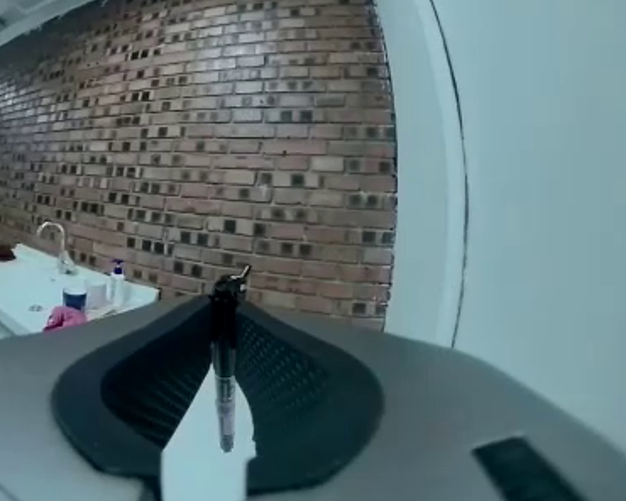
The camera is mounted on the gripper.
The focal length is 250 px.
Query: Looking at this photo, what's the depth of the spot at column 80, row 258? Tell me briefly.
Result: Along the camera's viewing axis, the spot at column 80, row 258 is 89.8cm out.
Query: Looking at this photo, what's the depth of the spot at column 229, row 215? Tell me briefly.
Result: Along the camera's viewing axis, the spot at column 229, row 215 is 88.6cm out.
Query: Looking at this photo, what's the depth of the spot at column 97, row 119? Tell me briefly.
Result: Along the camera's viewing axis, the spot at column 97, row 119 is 80.9cm out.
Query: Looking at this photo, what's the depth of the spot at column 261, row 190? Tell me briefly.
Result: Along the camera's viewing axis, the spot at column 261, row 190 is 87.9cm out.
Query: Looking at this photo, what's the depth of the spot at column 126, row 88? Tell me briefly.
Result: Along the camera's viewing axis, the spot at column 126, row 88 is 79.6cm out.
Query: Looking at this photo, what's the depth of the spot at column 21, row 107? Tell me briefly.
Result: Along the camera's viewing axis, the spot at column 21, row 107 is 76.3cm out.
